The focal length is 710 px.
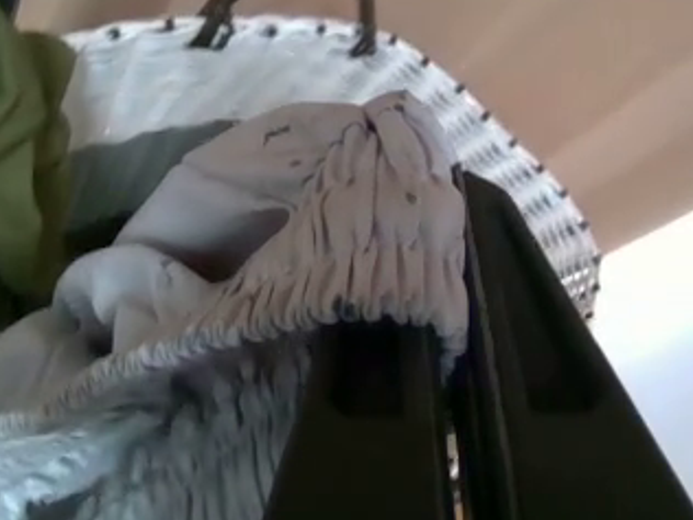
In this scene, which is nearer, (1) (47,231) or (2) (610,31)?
(1) (47,231)

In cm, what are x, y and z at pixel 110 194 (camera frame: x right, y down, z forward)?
(-20.0, -5.6, 61.1)

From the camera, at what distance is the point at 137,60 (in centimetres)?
44.8

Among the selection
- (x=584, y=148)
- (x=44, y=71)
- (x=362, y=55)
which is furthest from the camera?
(x=584, y=148)

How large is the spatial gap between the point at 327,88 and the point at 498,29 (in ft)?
0.820

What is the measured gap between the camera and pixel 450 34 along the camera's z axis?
2.403ft

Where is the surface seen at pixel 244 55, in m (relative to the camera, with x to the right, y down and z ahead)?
(-0.071, -0.144, 0.496)

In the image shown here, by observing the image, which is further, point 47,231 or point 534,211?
point 534,211

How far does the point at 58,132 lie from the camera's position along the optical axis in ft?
1.279

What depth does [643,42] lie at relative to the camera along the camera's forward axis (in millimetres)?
698

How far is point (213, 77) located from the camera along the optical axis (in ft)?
1.685

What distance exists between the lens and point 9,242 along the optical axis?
375mm

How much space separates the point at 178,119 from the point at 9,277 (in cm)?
20.9

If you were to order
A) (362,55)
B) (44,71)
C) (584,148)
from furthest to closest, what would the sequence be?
(584,148), (362,55), (44,71)

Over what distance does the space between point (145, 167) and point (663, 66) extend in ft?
1.741

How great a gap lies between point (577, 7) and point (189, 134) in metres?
0.396

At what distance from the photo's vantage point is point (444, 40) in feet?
2.420

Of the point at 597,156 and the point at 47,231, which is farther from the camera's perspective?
the point at 597,156

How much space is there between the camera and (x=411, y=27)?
72.1 centimetres

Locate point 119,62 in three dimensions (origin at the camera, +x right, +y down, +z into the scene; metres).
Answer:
(-0.140, -0.123, 0.440)

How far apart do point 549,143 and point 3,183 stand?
2.134 feet

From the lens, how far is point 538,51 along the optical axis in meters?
0.736

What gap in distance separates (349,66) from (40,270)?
0.280 meters
